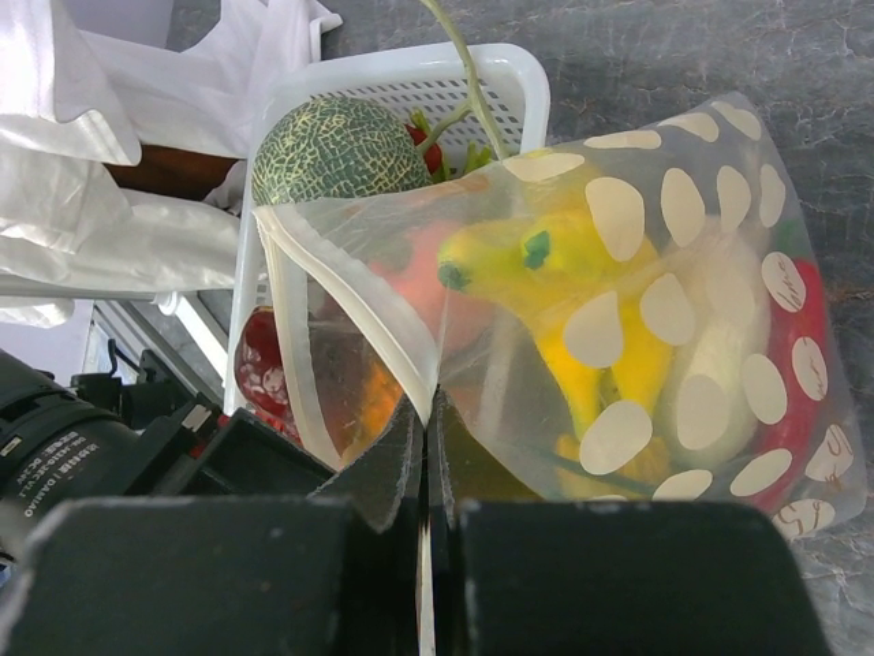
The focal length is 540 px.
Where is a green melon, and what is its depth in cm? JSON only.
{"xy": [335, 146], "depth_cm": 29.9}
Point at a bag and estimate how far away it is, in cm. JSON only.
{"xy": [608, 297], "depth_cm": 18.7}
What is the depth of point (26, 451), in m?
0.187
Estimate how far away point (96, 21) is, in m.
0.683
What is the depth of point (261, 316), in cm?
38.9
